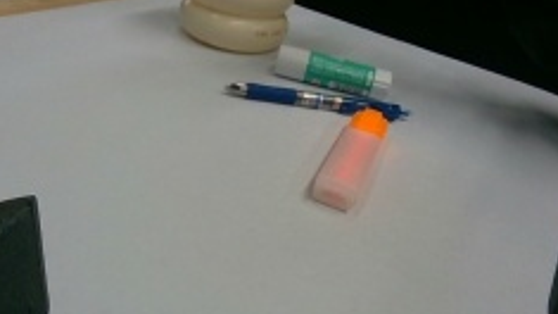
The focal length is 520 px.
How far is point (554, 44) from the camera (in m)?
0.404
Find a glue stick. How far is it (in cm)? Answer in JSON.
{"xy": [338, 184], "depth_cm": 29.0}
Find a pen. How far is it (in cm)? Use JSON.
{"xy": [345, 105], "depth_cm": 40.2}
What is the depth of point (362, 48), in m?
0.552
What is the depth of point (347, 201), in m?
0.288
